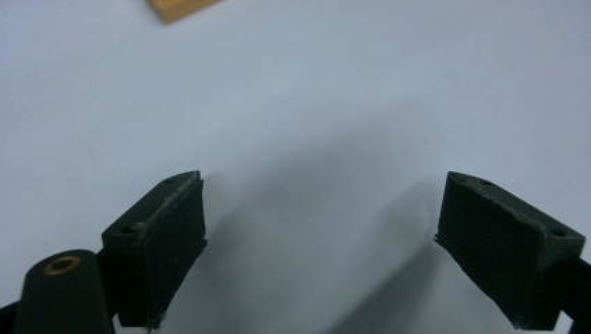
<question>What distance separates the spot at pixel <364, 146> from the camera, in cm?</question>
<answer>16 cm or so.</answer>
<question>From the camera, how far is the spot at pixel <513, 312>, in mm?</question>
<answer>74 mm.</answer>
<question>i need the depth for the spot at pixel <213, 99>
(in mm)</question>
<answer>Depth: 170 mm.</answer>
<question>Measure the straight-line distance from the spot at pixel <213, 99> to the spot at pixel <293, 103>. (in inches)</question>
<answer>approx 2 in</answer>
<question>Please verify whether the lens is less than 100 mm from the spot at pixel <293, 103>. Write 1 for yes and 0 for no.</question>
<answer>0</answer>
